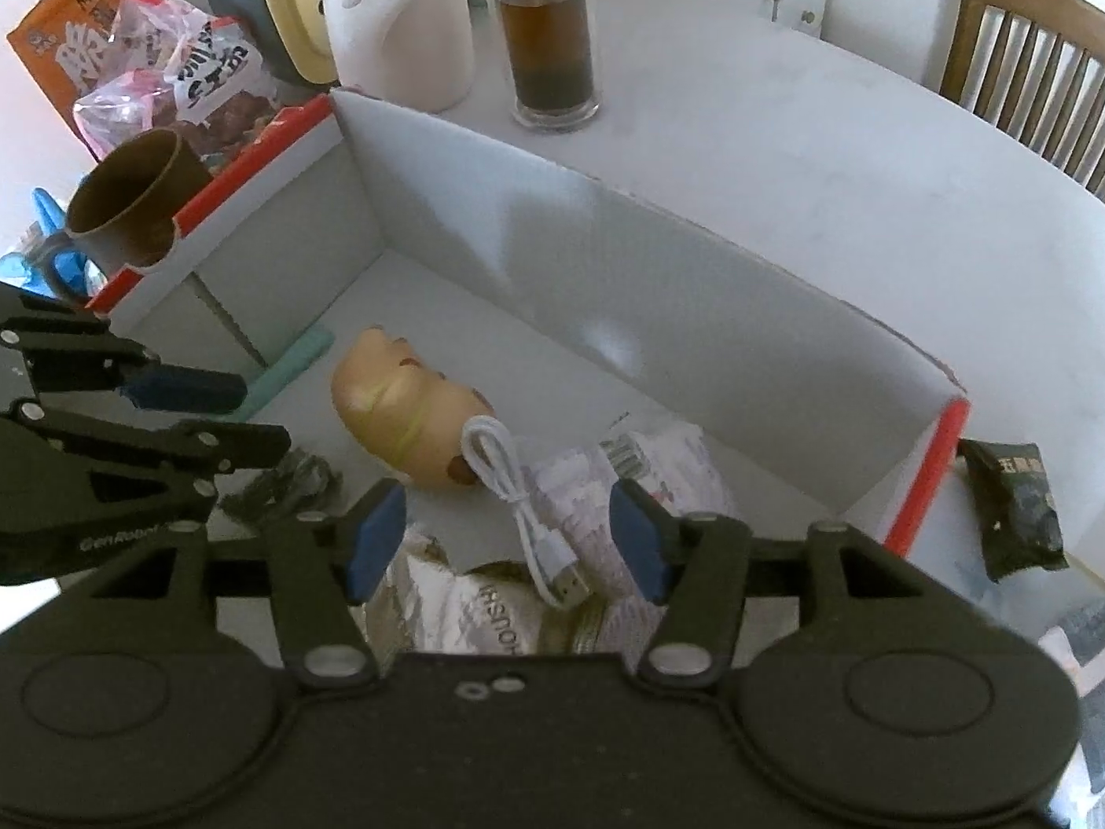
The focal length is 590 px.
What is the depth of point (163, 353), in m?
0.237
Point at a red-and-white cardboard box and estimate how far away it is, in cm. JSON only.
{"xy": [581, 306], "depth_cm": 23.7}
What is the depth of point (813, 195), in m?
0.306
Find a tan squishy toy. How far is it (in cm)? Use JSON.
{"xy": [398, 408], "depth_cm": 21.9}
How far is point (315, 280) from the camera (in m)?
0.294
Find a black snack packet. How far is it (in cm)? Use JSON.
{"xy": [992, 472], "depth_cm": 18.5}
